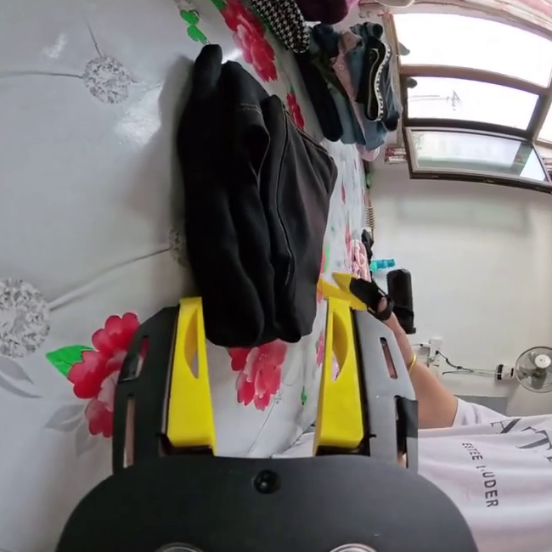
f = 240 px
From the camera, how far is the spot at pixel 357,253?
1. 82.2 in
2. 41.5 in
2
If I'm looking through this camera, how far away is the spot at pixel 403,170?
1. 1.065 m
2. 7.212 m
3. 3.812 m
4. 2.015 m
4
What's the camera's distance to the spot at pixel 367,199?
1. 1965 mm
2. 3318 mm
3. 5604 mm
1
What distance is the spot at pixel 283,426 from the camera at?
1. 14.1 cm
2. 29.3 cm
2
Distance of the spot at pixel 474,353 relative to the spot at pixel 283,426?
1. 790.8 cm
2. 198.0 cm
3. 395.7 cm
2
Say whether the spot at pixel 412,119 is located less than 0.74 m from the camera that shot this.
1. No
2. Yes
1
